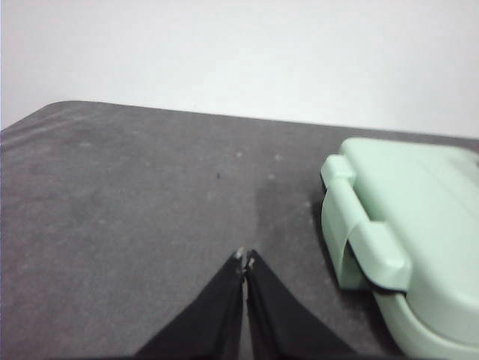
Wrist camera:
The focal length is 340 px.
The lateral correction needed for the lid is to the right.
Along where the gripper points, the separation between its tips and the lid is 14.9 cm.
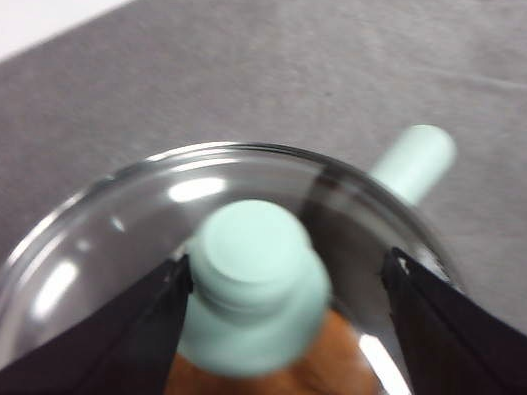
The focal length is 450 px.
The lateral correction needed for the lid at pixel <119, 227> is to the left.
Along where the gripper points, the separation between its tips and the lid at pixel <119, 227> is 5.7 cm.
